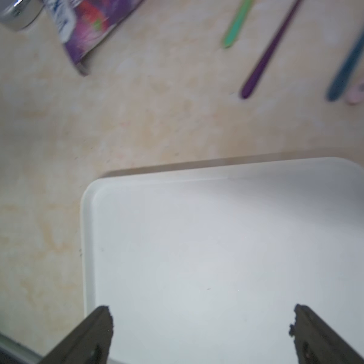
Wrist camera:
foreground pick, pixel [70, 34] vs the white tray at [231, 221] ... white tray at [231, 221]
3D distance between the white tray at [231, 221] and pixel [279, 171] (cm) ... 6.4
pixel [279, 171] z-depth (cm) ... 17.6
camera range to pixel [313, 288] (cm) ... 16.2
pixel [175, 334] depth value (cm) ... 22.4
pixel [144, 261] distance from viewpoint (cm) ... 24.1
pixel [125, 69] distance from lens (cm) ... 25.3
